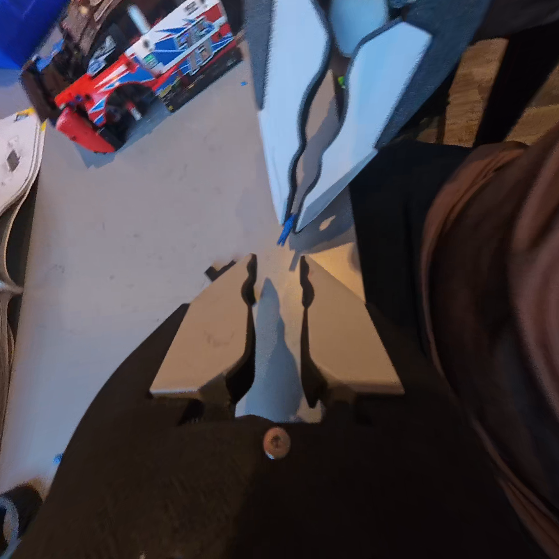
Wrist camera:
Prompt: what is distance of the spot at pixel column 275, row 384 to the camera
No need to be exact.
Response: 159mm

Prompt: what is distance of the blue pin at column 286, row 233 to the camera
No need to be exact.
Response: 151mm

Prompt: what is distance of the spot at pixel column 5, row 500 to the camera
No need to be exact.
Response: 161mm

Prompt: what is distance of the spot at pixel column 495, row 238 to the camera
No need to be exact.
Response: 147mm

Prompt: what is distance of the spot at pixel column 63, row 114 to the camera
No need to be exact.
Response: 208mm

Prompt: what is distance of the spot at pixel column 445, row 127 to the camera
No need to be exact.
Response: 903mm

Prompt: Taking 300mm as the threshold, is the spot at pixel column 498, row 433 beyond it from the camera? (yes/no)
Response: no

